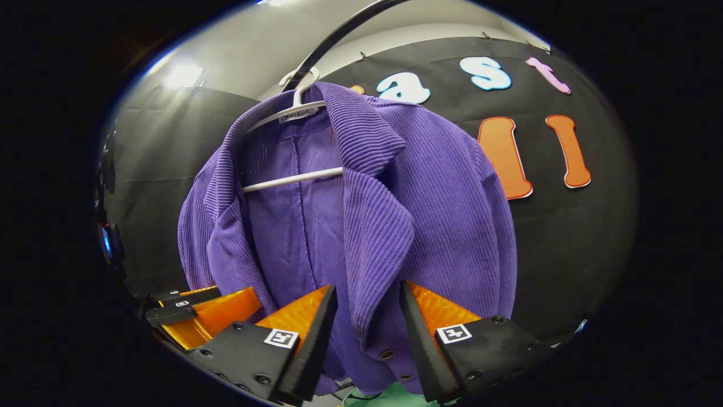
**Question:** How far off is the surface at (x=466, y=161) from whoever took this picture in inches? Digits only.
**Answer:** 5.8

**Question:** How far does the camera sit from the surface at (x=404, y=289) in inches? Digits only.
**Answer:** 5.0

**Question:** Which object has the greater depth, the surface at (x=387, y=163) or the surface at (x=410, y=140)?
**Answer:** surface at (x=410, y=140)

